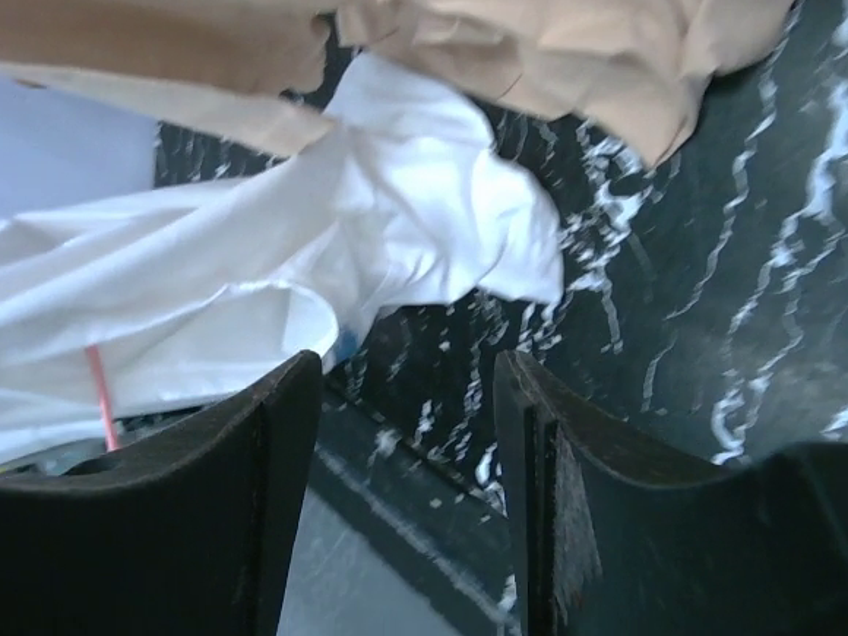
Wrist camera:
**Question:** Measure how far the beige garment @ [186, 32] is from the gripper's fingertips.
(1) 21 centimetres
(2) 15 centimetres
**Answer:** (1)

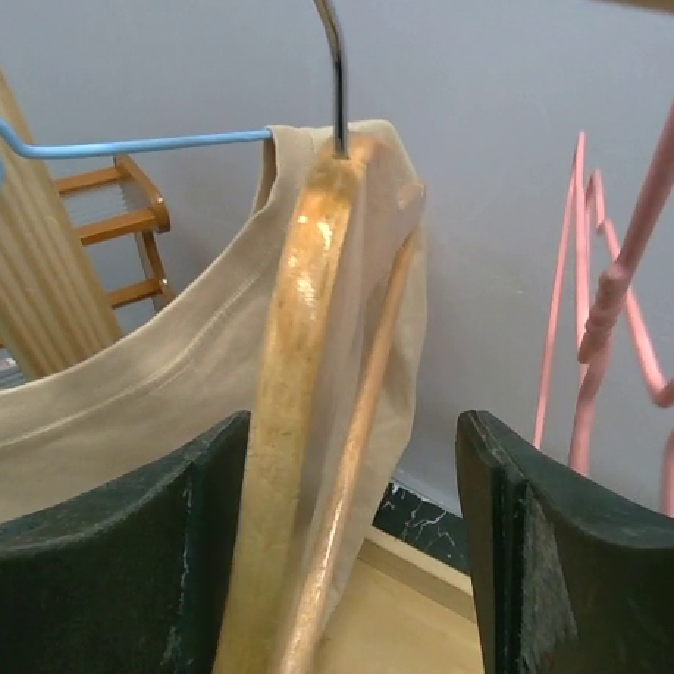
**Question:** Measure how far the beige garment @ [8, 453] is from the gripper's fingertips.
(1) 29 centimetres
(2) 16 centimetres
**Answer:** (2)

